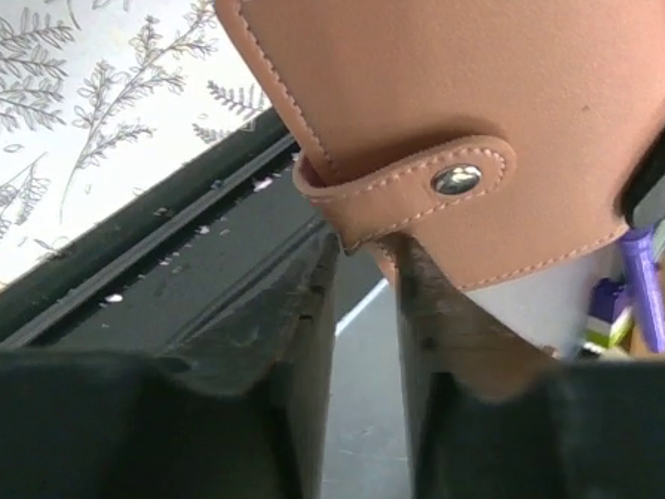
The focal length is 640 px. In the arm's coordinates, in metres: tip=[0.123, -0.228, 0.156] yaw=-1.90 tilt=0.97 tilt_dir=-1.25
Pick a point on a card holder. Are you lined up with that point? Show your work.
Card holder: at (450, 21)
Going straight down, the gripper lands at: (71, 125)
Offset right in the image ~ -0.009 m, ignoring height (the point only appears right of the landing spot because of the viewpoint)
Offset up in the image ~ 0.055 m
Image right, in the arm's axes = (cos(yaw), sin(yaw)) = (cos(-1.90), sin(-1.90)) = (-0.323, -0.946)
Image up, in the arm's axes = (-sin(yaw), cos(yaw)) = (0.946, -0.323)
Move = offset right * image right + offset up * image up = -0.009 * (-0.323, -0.946) + 0.055 * (0.946, -0.323) = (0.055, -0.009) m
Goal = tip + move = (0.123, -0.228) + (0.055, -0.009) = (0.178, -0.237) m
Length of the move = sqrt(0.055**2 + (-0.009)**2) = 0.056 m
Lined up (within 0.02 m)? 0.056 >= 0.02, so no
